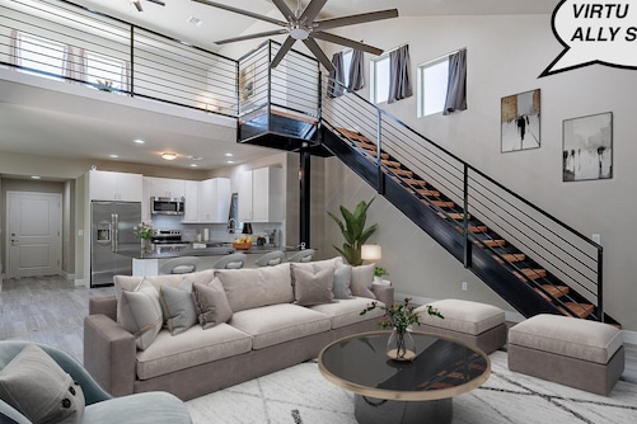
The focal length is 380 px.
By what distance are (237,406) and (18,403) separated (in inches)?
60.8

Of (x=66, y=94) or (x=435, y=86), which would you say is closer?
(x=66, y=94)

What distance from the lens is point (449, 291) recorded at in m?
5.77

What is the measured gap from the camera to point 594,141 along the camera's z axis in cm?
434

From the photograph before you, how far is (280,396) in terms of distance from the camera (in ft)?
9.35

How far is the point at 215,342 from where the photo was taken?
2.97 meters

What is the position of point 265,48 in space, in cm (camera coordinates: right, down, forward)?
(-104, -328, 784)

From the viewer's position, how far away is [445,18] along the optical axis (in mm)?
6034

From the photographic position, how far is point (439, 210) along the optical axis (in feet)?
15.7

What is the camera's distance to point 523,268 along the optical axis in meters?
4.52

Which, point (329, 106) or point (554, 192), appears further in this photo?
point (329, 106)

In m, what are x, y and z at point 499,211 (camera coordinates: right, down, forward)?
(2.63, -0.01, 5.22)

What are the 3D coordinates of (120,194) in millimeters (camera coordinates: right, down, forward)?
(-4178, -346, 8454)

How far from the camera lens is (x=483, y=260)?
163 inches

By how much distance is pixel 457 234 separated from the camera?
440 centimetres

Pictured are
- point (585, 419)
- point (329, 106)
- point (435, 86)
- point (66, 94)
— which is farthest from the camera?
point (329, 106)

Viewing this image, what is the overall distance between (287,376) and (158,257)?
281 cm

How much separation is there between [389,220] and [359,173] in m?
1.40

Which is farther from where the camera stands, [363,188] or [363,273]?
[363,188]

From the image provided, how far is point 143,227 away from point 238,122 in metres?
2.32

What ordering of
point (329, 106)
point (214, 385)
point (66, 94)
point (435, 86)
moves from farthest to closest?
point (329, 106), point (435, 86), point (66, 94), point (214, 385)

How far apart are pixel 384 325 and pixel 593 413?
1579mm

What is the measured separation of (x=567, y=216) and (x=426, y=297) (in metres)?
2.49
